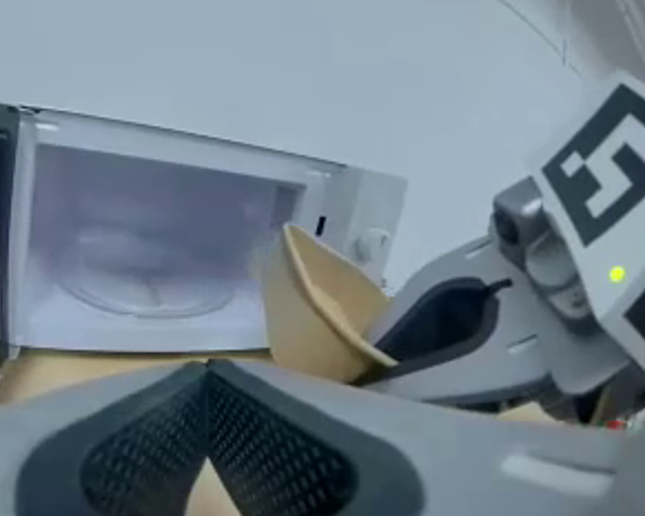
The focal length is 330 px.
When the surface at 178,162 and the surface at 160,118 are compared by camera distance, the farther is the surface at 160,118.
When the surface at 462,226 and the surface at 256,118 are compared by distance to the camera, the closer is the surface at 256,118.
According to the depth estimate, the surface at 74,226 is 45.0 cm from the camera.
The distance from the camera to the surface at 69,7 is 62.4 cm.
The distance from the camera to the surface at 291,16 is 102.3 cm.
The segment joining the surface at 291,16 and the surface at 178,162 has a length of 107.3 cm.
